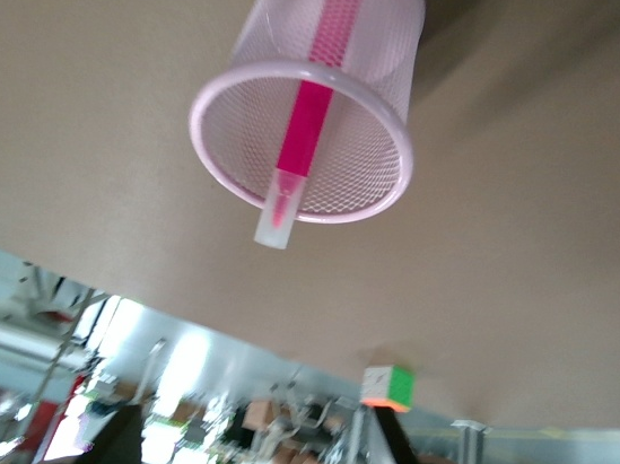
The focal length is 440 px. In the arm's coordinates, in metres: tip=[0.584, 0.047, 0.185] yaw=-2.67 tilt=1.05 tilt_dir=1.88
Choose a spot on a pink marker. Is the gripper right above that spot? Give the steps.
Pink marker: at (303, 138)
Spot straight below the gripper: (316, 198)
Gap right in the picture ≈ -0.010 m
Gap up in the picture ≈ 0.030 m
Picture right, in the arm's axes = (cos(yaw), sin(yaw)) = (cos(-2.67), sin(-2.67)) = (-0.891, -0.454)
Picture up, in the arm's axes = (-sin(yaw), cos(yaw)) = (0.454, -0.891)
Move = gap right * picture right + gap up * picture up = -0.010 * (-0.891, -0.454) + 0.030 * (0.454, -0.891) = (0.023, -0.022) m
Goal = tip + move = (0.584, 0.047) + (0.023, -0.022) = (0.607, 0.025) m
Distance to move = sqrt(0.023^2 + (-0.022)^2) = 0.032 m
Lined up (within 0.02 m)? 0.032 >= 0.02, so no
